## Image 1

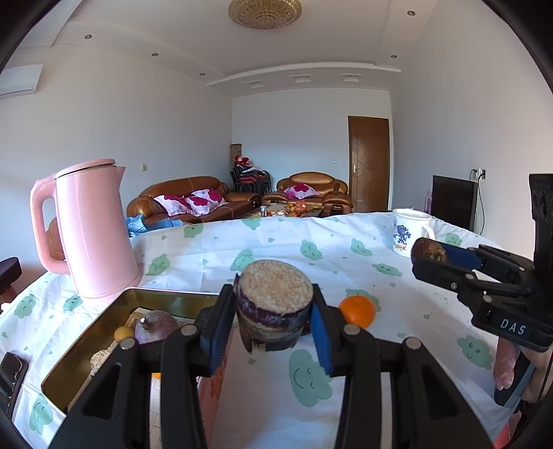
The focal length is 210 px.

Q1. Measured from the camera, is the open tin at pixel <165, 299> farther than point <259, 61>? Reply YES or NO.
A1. NO

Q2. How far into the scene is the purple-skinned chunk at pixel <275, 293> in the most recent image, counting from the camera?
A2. about 0.096 meters

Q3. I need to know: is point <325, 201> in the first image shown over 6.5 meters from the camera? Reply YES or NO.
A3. NO

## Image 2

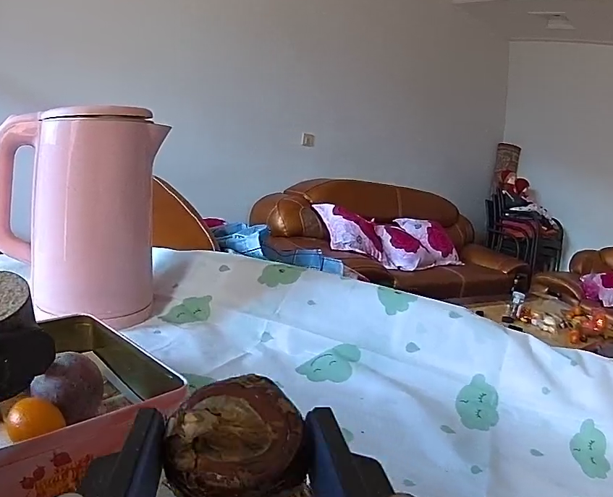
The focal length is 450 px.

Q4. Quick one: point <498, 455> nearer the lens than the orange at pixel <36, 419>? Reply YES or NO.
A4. NO

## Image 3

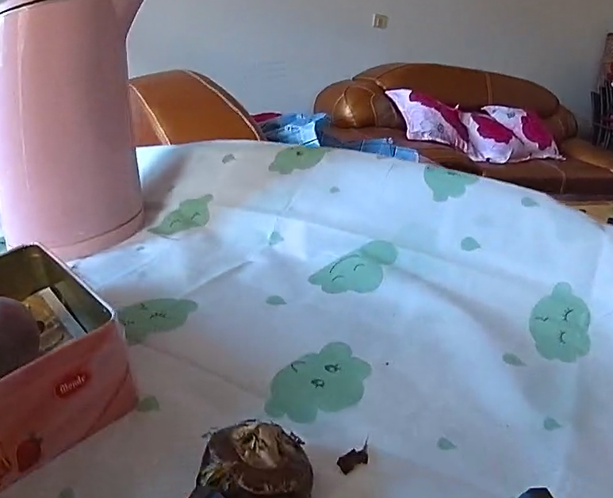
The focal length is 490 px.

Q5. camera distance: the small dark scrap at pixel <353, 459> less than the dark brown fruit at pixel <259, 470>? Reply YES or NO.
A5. NO

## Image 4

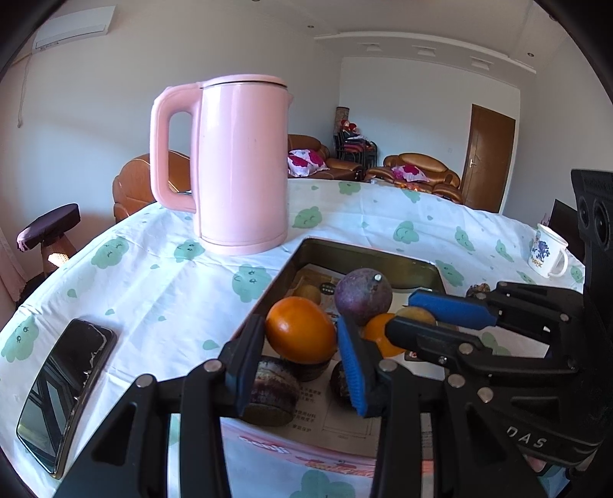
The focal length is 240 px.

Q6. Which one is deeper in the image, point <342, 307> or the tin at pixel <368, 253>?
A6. the tin at pixel <368, 253>

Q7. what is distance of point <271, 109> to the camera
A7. about 0.235 meters

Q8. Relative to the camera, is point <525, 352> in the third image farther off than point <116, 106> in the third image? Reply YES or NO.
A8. NO

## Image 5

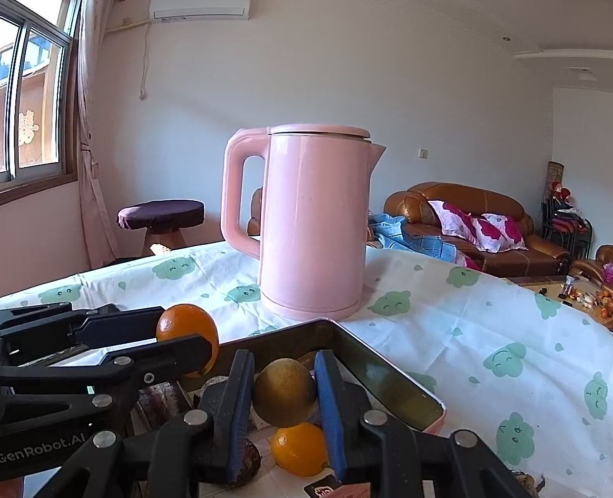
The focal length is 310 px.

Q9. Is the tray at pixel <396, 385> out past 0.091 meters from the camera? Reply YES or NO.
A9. YES

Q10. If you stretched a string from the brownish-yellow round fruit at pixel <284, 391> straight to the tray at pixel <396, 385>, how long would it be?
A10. about 0.146 meters

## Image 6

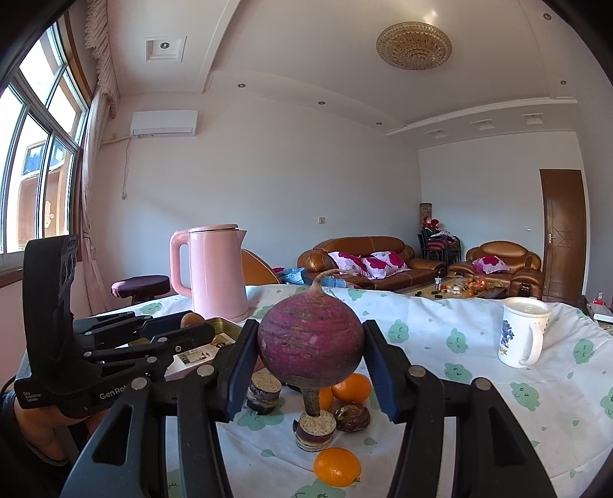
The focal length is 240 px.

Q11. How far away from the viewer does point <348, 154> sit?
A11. about 3.365 meters

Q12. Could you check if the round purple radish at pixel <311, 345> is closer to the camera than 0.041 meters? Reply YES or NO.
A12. NO

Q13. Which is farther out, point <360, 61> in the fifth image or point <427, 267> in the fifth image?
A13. point <360, 61> in the fifth image

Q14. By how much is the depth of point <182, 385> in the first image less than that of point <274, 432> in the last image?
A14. 0.152 meters

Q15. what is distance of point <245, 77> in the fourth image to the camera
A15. about 0.195 meters

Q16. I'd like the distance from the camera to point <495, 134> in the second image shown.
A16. about 4.378 meters

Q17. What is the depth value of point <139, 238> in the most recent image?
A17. about 2.048 meters

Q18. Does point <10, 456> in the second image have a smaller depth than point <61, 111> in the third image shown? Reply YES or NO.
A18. YES

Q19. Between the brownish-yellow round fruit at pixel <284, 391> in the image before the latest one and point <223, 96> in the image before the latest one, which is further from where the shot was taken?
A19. point <223, 96> in the image before the latest one

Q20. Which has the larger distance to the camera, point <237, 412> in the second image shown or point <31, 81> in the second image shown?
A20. point <31, 81> in the second image shown

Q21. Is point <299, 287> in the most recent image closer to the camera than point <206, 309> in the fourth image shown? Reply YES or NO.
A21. NO

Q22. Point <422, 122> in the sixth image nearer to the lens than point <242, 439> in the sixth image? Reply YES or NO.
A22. NO

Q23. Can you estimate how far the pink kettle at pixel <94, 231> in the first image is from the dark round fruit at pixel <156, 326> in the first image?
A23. about 0.200 meters

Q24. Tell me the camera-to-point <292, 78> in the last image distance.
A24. about 2.208 meters

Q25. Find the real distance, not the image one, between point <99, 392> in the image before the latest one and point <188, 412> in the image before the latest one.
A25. about 0.040 meters

